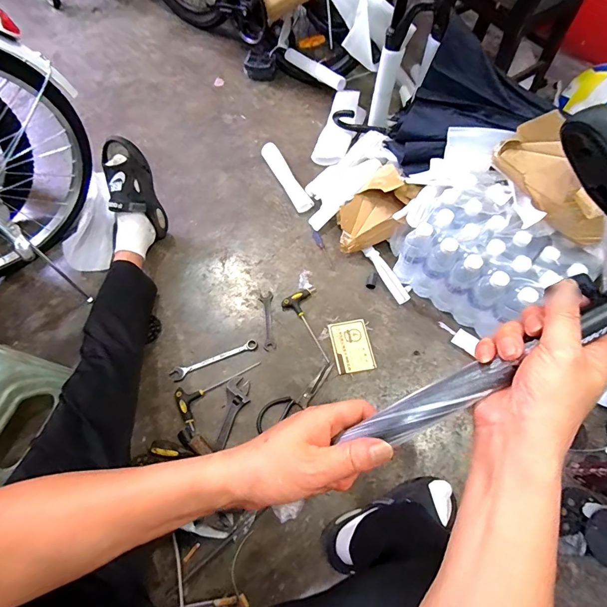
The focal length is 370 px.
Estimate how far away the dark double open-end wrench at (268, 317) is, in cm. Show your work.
Edges: (266, 293), (268, 351)
Physical size across the view ≈ 14.4 cm
Size in pixels = √((268 - 266)² + (351 - 293)²) = 58 px
Distance from the camera = focal length × physical size / size in pixels = 370 × 14.4 / 58 = 91.9 cm
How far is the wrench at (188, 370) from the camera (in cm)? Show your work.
Edges: (172, 376), (257, 342)
Physical size across the view ≈ 22.0 cm
Size in pixels = √((257 - 172)² + (376 - 342)²) = 92 px
Distance from the camera = focal length × physical size / size in pixels = 370 × 22.0 / 92 = 88.5 cm
